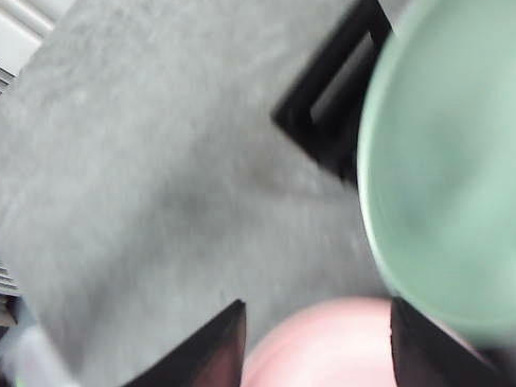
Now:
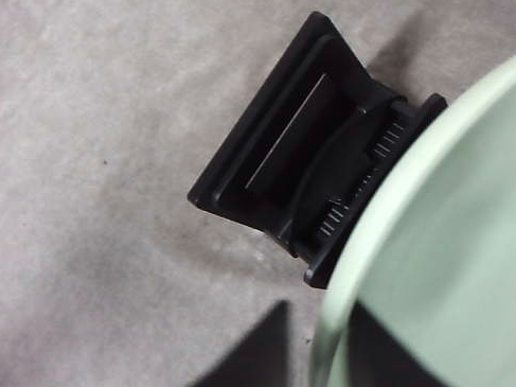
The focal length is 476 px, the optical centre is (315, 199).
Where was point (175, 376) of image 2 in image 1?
[244, 277]
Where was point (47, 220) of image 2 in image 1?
[146, 171]
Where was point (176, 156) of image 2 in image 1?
[251, 118]
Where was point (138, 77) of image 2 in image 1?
[223, 64]
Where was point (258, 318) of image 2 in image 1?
[311, 229]
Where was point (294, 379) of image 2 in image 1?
[338, 270]
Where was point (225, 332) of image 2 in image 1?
[285, 241]
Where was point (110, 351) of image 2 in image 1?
[193, 263]
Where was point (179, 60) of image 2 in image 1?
[256, 50]
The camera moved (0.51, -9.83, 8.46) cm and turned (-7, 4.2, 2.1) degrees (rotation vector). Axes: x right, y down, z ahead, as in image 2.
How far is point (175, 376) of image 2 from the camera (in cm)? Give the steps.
Same point in image 1: (244, 277)
Lens distortion: small
With the camera's turn undone = (244, 277) rotated by (7, -4.2, -2.1) degrees = (211, 222)
Disparity in y = 222 - 376 = -154 px
Pixels from centre = 222 - 199 = 23 px
Depth = (focal length * move down - pixels from centre * move ahead) / disparity = (476 * (-9.83) - 23 * 8.46) / (-154) = (-4679.08 - 194.58) / (-154) = -4873.66 / (-154) = 31.6 cm
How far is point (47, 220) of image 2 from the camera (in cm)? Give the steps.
Same point in image 1: (146, 171)
Lens distortion: small
With the camera's turn undone = (146, 171) rotated by (7, -4.2, -2.1) degrees = (101, 117)
Disparity in y = 117 - 220 = -103 px
Pixels from centre = 117 - 199 = -82 px
Depth = (focal length * move down - pixels from centre * move ahead) / disparity = (476 * (-9.83) - (-82) * 8.46) / (-103) = (-4679.08 - (-693.72)) / (-103) = -3985.36 / (-103) = 38.7 cm
